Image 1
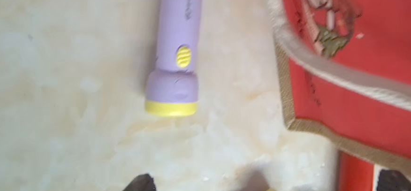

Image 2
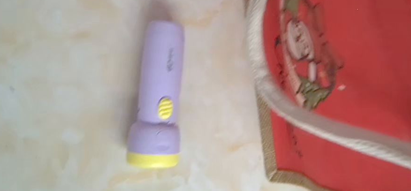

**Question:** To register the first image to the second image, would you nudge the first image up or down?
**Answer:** down

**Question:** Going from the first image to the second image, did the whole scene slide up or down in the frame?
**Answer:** down

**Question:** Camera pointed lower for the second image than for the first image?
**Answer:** no

